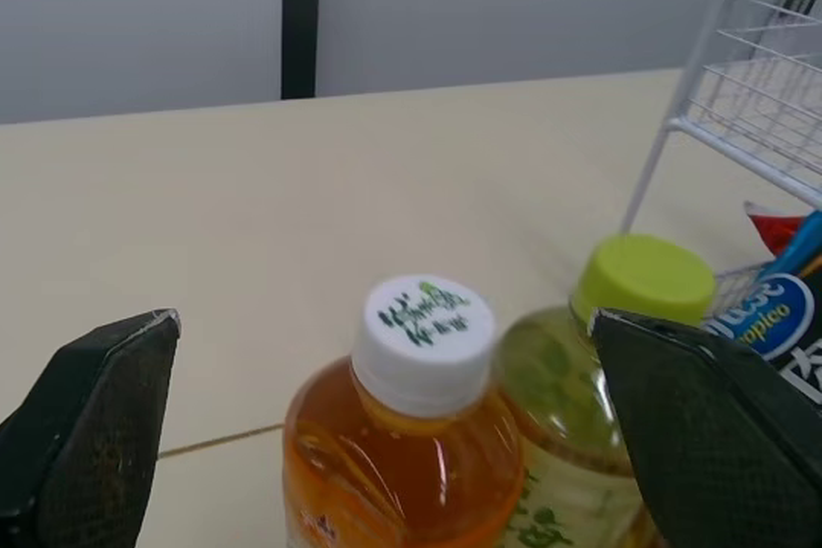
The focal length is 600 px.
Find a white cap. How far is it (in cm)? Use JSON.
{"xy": [423, 347], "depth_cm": 12.0}
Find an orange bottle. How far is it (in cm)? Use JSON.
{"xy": [403, 472], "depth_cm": 13.2}
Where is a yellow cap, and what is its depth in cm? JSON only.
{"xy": [641, 274], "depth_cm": 13.8}
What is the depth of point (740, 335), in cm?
24.8
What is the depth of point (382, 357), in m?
0.123
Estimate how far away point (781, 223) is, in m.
0.300
